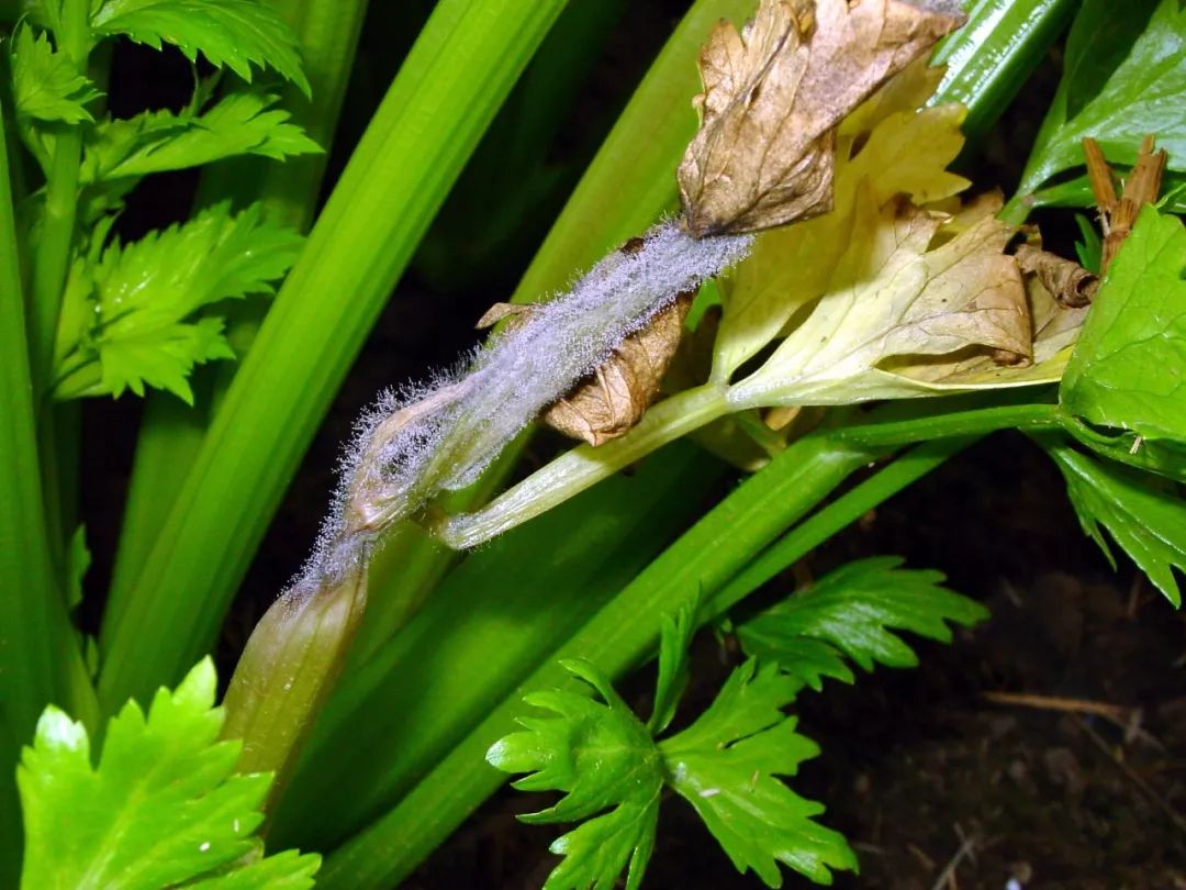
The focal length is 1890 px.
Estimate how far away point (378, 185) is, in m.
0.309
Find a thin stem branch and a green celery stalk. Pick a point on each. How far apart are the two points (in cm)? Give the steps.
Thin stem branch: at (838, 518), depth ≈ 32.6 cm
Green celery stalk: at (483, 643), depth ≈ 36.0 cm
Gap in the image plane ≈ 6.8 cm
Depth gap = 36.0 - 32.6 = 3.4 cm
Distance = √(gap in the image plane² + depth gap²) = √(6.8² + 3.4²) = 7.6 cm
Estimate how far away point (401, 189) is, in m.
0.308
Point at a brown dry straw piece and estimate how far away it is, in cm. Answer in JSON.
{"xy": [1129, 196], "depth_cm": 28.7}
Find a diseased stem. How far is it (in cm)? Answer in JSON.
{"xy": [586, 466], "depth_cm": 29.6}
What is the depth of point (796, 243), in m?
0.292
